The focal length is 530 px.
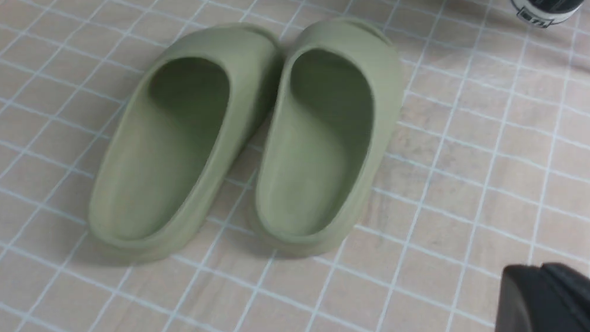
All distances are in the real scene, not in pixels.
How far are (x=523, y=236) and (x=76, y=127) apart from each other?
1.328 ft

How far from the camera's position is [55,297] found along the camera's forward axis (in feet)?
1.347

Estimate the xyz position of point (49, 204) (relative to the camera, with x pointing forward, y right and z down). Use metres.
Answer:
(0.457, -0.203, 0.032)

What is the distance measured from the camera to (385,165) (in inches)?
18.56

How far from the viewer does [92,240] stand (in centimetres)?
43.7

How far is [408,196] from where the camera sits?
0.452 m

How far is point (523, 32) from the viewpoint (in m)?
0.567

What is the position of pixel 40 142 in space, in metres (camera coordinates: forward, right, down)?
(0.495, -0.227, -0.021)

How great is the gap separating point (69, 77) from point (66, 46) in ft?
0.152

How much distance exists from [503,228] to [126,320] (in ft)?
1.000

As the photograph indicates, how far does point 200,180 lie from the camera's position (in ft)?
1.379

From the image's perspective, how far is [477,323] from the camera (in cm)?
38.8

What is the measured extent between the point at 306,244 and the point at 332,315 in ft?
0.185

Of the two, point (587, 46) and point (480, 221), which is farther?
point (587, 46)

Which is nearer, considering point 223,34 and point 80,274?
point 80,274

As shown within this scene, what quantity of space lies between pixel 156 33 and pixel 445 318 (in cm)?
40.4

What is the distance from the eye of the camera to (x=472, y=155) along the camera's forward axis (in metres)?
0.477

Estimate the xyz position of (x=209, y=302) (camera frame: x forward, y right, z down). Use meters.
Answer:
(0.404, -0.065, 0.103)

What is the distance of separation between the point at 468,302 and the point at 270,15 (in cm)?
36.4

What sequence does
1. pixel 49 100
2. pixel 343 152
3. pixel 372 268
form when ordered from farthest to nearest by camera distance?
pixel 49 100, pixel 343 152, pixel 372 268

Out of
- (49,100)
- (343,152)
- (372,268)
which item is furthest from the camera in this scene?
(49,100)

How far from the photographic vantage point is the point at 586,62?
1.774ft
